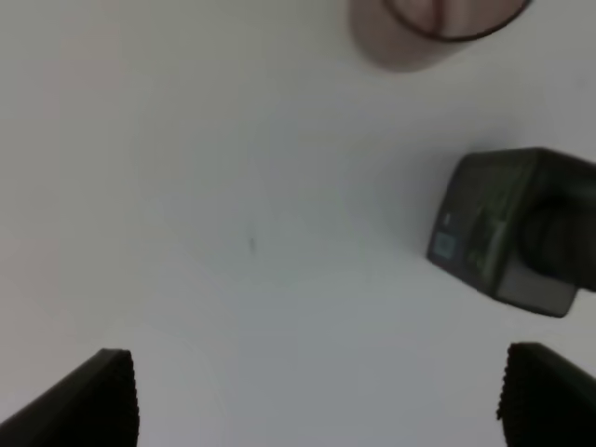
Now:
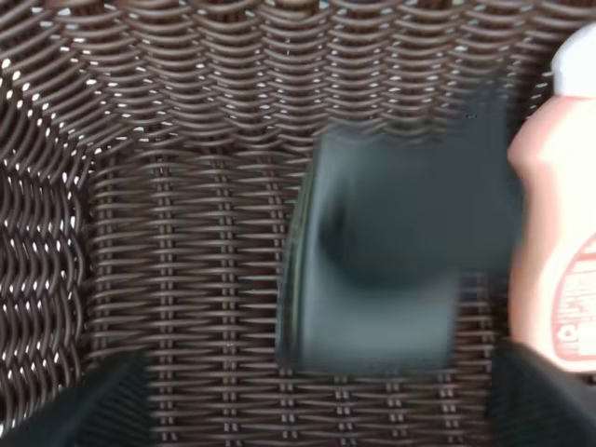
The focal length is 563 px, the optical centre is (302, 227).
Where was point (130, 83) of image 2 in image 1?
out of view
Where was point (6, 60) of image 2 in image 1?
out of view
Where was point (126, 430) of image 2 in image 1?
on the gripper
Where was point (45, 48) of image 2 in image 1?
out of view
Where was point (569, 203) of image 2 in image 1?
out of view
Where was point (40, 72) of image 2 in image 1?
out of view
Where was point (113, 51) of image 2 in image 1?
out of view
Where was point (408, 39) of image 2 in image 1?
out of view
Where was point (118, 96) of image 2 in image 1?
out of view
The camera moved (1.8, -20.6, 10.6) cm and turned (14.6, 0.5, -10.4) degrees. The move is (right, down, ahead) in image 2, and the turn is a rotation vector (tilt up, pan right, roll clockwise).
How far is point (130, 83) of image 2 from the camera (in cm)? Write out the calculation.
In image 1: out of view, so can't triangulate
Estimated depth ≈ 20.1 cm
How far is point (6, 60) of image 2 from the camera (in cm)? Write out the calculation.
In image 1: out of view, so can't triangulate
Estimated depth ≈ 17.3 cm
